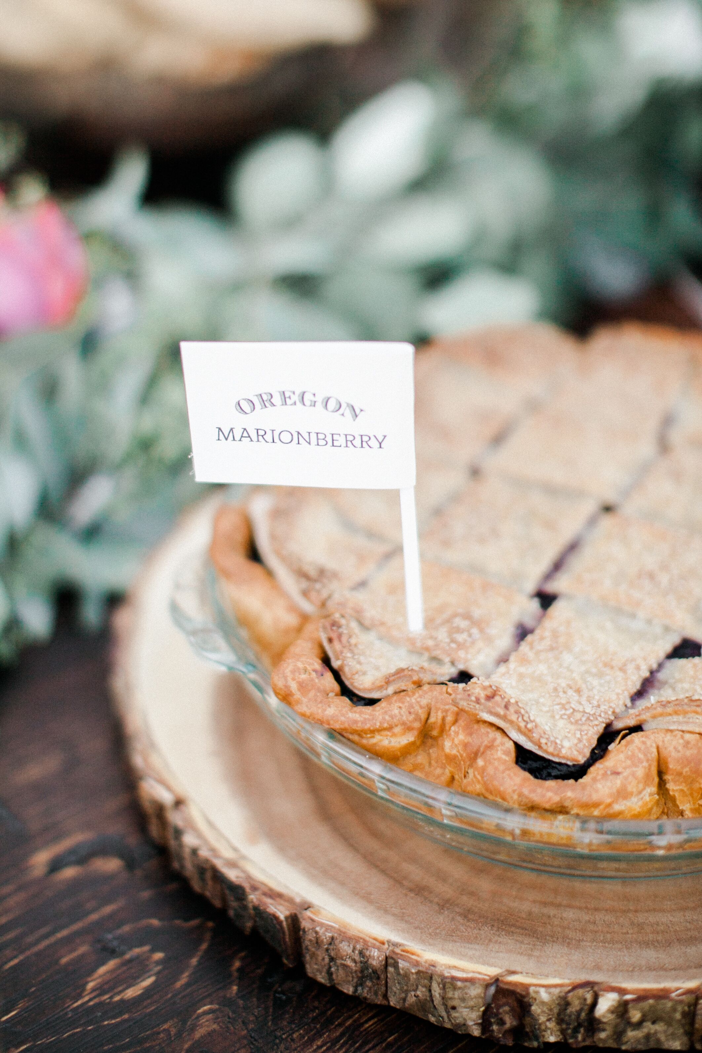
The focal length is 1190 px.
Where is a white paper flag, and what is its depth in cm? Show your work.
Pixel: (309, 421)
Edge pixels: (183, 362), (415, 474)
Size in pixels = √((415 − 183)² + (474 − 362)²) = 258 px
True size ≈ 7.0 cm
Distance from the camera = focal length × true size ÷ size in pixels = 1190 × 7.0 ÷ 258 = 32.3 cm
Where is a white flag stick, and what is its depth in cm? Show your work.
Pixel: (411, 561)
Edge pixels: (406, 487), (416, 632)
Size in pixels = √((416 − 406)² + (632 − 487)²) = 145 px
True size ≈ 4.2 cm
Distance from the camera = focal length × true size ÷ size in pixels = 1190 × 4.2 ÷ 145 = 34.5 cm
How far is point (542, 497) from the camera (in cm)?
41.5
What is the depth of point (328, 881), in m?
0.340
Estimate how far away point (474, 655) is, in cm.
35.1
